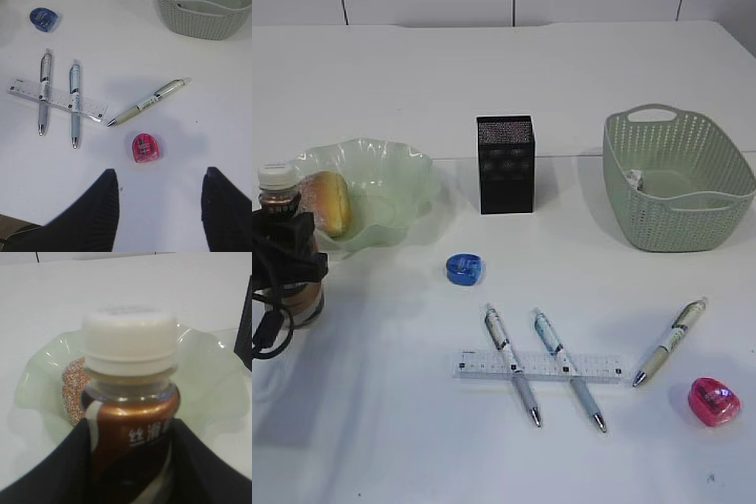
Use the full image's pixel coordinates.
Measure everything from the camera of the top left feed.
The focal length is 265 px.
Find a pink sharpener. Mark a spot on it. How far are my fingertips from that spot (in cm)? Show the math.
Where the fingertips would meet: pixel (158, 175), depth ≈ 12.1 cm
Pink sharpener: pixel (146, 148), depth ≈ 37.9 cm
Forward = object depth - fingertip depth = 37.9 - 12.1 = 25.8 cm
Right of the fingertips ≈ -2.0 cm
Down from the fingertips ≈ 1.5 cm
Straight-line distance = √(forward² + right² + down²) = √(25.8² + (-2.0)² + 1.5²) = 25.9 cm
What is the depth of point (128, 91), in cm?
42.7
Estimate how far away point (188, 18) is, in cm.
39.5
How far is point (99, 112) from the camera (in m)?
0.411
